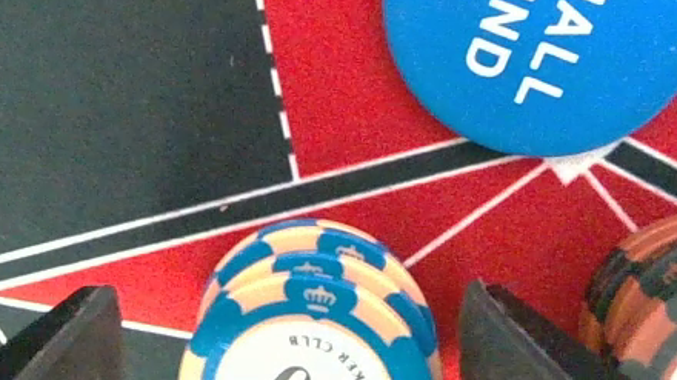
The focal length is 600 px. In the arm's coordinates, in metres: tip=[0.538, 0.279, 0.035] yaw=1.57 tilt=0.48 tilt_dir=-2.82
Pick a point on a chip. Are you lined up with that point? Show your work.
Chip: at (305, 376)
Where the gripper would land: (290, 319)
Error right in the picture ~ 0.003 m
Error up in the picture ~ -0.008 m
Picture right, in the arm's axes = (cos(yaw), sin(yaw)) = (cos(1.57), sin(1.57)) = (0.001, 1.000)
Picture up, in the arm's axes = (-sin(yaw), cos(yaw)) = (-1.000, 0.001)
Move = error right * picture right + error up * picture up = 0.003 * (0.001, 1.000) + (-0.008) * (-1.000, 0.001) = (0.008, 0.003) m
New position = tip + move = (0.538, 0.279) + (0.008, 0.003) = (0.546, 0.282) m
Distance to move = sqrt(0.008**2 + 0.003**2) = 0.009 m
Lined up (within 0.02 m)? 0.009 < 0.02, so yes
